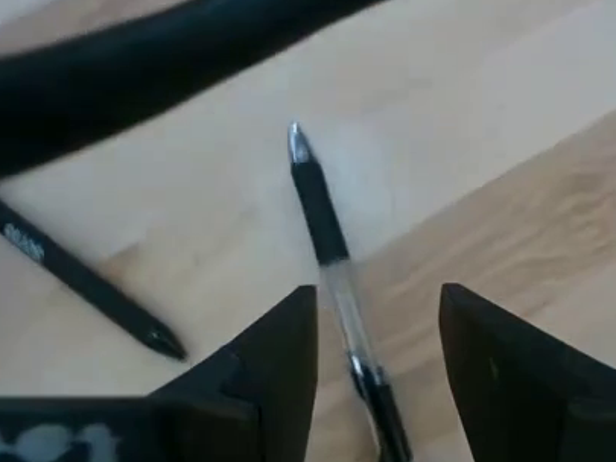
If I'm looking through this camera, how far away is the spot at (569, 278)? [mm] 169 millimeters
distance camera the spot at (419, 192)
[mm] 182 millimeters
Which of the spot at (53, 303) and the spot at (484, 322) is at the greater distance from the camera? The spot at (53, 303)
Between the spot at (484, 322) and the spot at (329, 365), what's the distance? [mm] 102 millimeters
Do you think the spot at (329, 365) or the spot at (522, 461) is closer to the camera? The spot at (522, 461)
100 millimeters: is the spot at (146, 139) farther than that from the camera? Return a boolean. True
